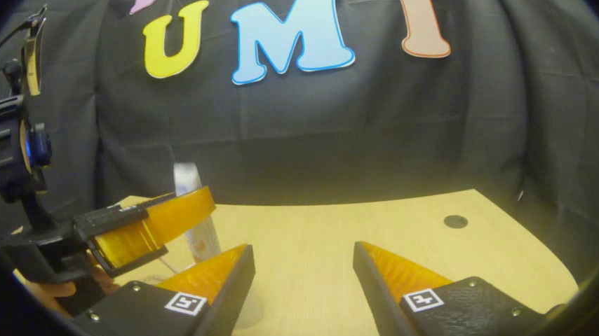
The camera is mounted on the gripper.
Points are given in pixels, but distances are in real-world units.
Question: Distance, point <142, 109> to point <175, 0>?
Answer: 19.7 in

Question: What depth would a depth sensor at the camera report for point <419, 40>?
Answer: 15.7 in

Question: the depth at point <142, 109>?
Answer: 26.5 in

